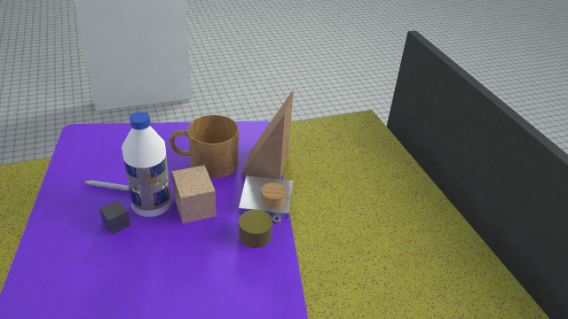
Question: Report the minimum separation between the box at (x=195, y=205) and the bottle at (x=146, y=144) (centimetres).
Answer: 0.7

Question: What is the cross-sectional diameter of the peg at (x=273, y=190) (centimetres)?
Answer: 4.3

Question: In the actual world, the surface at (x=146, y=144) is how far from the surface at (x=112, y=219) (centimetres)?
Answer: 13.6

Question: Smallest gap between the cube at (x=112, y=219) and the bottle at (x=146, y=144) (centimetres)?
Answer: 2.1

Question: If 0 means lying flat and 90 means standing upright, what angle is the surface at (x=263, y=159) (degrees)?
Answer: 90

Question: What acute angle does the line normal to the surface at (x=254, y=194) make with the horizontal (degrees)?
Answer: 90

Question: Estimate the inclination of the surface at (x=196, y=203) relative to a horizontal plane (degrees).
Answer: 90

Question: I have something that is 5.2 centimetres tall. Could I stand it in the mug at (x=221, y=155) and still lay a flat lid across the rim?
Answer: yes

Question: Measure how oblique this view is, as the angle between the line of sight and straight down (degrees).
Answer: 51

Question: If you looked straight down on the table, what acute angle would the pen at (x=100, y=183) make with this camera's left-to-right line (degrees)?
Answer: 9

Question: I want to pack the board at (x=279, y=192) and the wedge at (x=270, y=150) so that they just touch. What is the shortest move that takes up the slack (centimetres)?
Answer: 0.8

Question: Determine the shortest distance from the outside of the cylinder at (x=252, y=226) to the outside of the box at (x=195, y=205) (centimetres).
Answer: 5.3

